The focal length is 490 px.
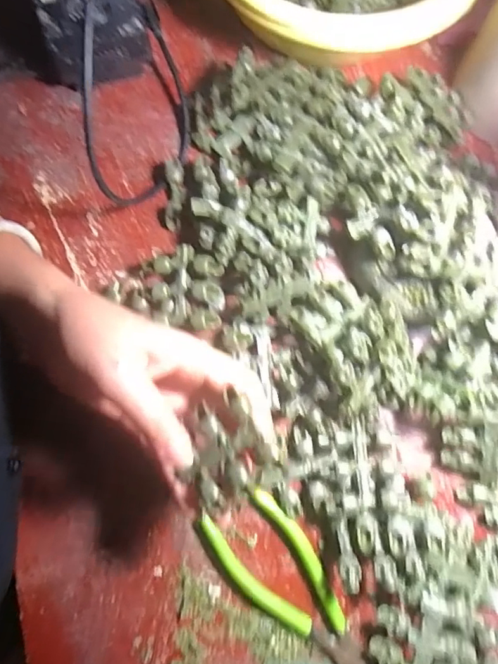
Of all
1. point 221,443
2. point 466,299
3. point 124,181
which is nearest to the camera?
point 221,443

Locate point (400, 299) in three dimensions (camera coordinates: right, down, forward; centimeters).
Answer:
(10.8, -2.4, 35.0)

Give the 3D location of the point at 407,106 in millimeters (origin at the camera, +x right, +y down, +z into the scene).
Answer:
(123, -176, 371)

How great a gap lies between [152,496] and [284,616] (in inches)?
4.62

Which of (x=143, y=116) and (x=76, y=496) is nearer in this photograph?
(x=76, y=496)

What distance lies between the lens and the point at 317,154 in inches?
13.98

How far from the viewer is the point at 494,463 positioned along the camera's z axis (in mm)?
337

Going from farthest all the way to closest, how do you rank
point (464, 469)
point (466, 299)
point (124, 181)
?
point (124, 181), point (464, 469), point (466, 299)

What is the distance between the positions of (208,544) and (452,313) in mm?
229

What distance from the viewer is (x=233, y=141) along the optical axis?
0.378 meters

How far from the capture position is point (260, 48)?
39.6 cm

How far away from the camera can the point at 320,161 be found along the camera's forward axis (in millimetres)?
355

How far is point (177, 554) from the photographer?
1.124 ft

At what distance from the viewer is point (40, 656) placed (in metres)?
0.332

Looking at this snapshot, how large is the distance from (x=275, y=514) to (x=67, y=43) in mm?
368

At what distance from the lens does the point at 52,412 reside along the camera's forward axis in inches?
13.21

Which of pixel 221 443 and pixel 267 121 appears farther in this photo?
pixel 267 121

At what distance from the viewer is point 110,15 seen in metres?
0.350

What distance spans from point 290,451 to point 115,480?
0.125 metres

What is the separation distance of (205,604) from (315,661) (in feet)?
0.262

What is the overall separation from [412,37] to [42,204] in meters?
0.304

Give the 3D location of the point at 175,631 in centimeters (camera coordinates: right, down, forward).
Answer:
(-5.0, 20.0, 33.6)

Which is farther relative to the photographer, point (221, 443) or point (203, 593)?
point (203, 593)
